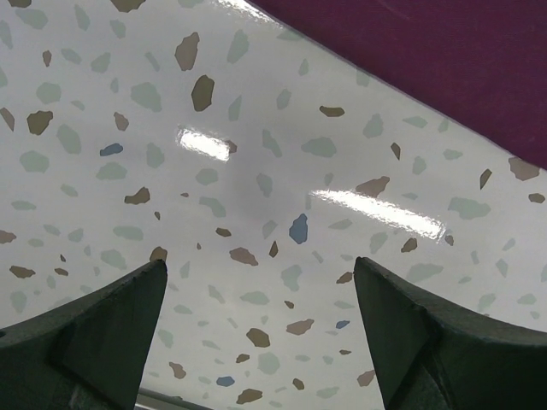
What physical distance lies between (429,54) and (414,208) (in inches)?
3.51

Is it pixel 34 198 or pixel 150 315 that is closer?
pixel 150 315

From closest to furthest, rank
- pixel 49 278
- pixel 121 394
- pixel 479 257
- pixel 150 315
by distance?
1. pixel 121 394
2. pixel 150 315
3. pixel 479 257
4. pixel 49 278

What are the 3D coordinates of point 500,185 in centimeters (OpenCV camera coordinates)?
(13.4, -1.3, 20.0)

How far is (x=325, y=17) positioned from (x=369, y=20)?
0.074 feet

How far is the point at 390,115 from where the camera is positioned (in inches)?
7.43

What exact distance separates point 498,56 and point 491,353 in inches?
6.77

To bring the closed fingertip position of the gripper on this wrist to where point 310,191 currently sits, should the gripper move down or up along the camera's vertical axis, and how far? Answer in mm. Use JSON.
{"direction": "up", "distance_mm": 34}

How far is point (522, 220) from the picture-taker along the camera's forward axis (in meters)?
0.208

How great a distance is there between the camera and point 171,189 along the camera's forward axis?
21.5cm

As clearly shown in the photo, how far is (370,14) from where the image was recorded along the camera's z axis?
0.167 metres

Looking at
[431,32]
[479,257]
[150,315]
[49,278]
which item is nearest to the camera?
[150,315]

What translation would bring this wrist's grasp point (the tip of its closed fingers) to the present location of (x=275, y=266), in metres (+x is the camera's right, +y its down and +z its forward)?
(0.006, 0.017, 0.084)

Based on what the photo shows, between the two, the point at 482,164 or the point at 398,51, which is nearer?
the point at 398,51

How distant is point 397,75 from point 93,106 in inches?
6.92

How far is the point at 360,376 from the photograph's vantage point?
0.266 metres

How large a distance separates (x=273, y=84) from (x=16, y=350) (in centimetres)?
16.4

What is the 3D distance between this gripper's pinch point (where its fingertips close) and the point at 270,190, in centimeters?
7.2

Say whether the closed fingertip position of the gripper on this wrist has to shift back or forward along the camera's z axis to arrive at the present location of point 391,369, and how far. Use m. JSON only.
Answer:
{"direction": "back", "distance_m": 0.045}

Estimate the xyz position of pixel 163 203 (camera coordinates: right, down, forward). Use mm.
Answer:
(-76, -3, 219)

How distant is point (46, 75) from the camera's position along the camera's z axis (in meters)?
0.192

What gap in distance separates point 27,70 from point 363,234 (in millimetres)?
226

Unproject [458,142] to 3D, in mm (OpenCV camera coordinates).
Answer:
(104, -38, 192)

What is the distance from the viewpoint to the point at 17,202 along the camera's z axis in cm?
22.5

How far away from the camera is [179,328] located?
0.259 m

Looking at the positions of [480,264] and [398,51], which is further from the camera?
[480,264]

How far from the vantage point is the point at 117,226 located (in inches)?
8.96
